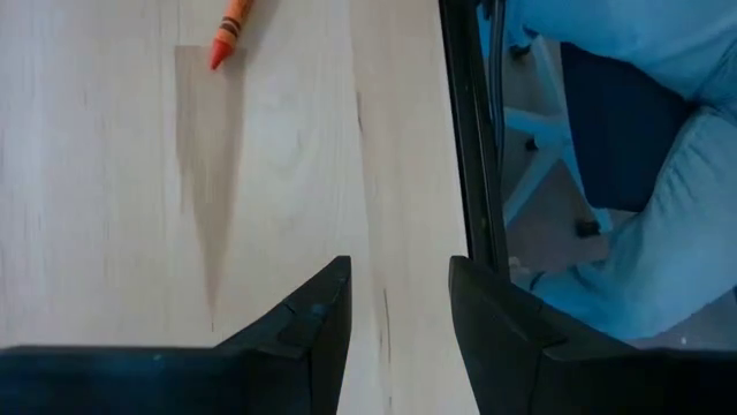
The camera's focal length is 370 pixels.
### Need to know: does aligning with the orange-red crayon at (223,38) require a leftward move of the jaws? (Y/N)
Y

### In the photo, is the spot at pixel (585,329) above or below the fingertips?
below

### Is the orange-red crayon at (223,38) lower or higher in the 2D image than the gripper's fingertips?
higher

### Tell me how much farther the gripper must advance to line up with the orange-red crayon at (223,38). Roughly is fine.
9 cm

